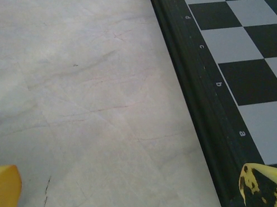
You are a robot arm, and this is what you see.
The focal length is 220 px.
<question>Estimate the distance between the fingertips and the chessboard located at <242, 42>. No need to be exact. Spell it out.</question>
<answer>Sixteen centimetres</answer>
